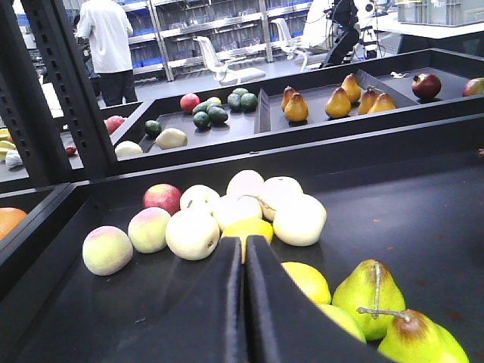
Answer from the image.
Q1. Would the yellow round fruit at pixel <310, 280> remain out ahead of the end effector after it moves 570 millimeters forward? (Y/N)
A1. N

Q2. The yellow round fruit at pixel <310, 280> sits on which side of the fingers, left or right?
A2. right

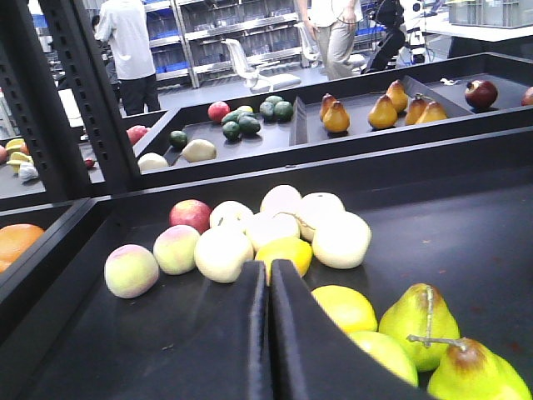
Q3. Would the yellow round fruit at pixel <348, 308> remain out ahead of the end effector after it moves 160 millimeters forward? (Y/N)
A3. Y

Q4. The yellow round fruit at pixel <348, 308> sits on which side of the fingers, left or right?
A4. right

